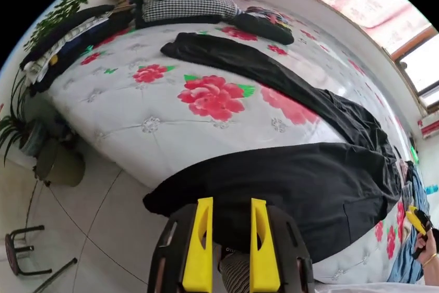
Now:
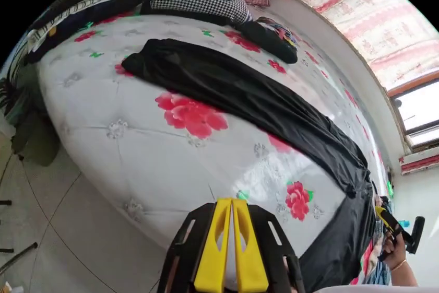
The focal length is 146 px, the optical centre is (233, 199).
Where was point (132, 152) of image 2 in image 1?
[168, 140]
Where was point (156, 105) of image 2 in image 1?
[180, 100]
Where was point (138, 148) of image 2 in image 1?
[173, 136]
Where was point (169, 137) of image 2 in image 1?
[198, 124]
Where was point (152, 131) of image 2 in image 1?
[181, 122]
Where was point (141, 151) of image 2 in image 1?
[176, 138]
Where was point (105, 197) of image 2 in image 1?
[147, 183]
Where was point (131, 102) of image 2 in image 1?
[157, 102]
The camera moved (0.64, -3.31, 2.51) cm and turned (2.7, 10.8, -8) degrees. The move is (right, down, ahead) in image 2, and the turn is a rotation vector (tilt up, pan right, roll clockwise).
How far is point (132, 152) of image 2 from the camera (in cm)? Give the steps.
Match in image 1: (168, 140)
Lens distortion: too large to triangulate
Estimated depth ≈ 14.4 cm
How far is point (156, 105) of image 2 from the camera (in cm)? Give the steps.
Match in image 1: (180, 100)
Lens distortion: too large to triangulate
Estimated depth ≈ 16.5 cm
